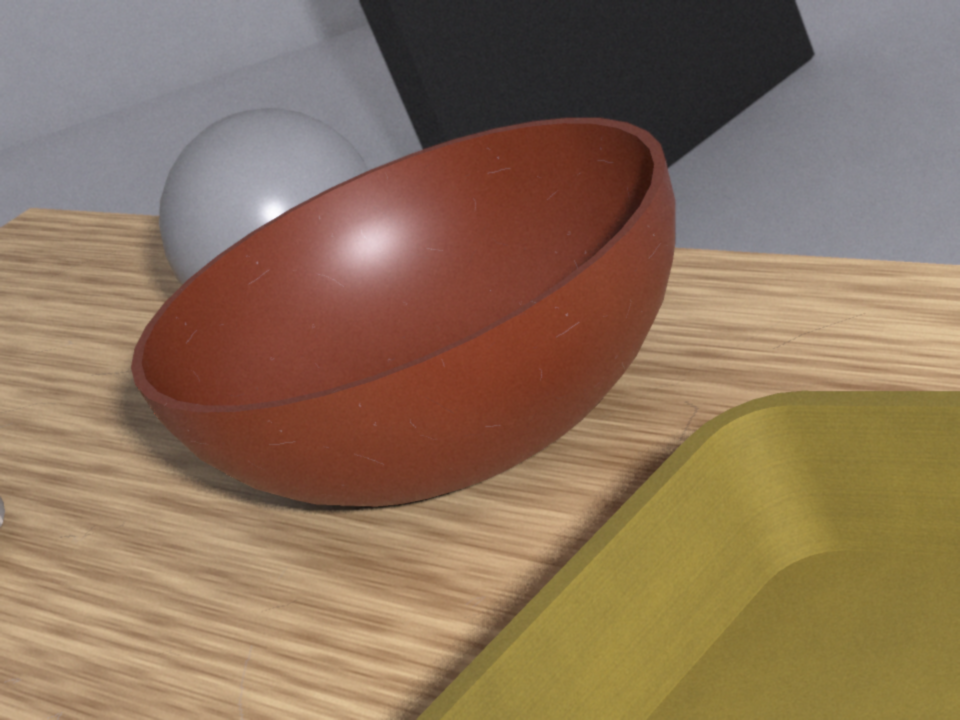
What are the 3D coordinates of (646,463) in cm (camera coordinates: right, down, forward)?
(4.0, 2.5, 65.5)

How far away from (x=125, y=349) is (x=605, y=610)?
1.175 feet

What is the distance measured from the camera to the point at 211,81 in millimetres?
3530

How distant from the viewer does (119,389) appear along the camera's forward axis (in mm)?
835

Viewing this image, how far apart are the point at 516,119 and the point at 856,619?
1.965m

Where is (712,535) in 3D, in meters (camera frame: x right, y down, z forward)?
(0.049, 0.037, 0.564)

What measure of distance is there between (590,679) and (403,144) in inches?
97.89

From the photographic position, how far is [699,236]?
244.8 cm

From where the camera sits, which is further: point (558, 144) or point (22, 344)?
point (22, 344)

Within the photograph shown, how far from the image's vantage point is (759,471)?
57.1 centimetres

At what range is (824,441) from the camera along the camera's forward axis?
1.844 ft

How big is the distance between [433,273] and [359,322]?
0.082 ft

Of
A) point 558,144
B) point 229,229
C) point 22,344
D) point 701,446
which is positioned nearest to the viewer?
point 701,446

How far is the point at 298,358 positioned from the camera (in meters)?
0.744

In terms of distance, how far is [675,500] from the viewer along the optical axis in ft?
1.821

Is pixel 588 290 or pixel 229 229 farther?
pixel 229 229

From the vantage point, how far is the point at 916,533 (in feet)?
1.840
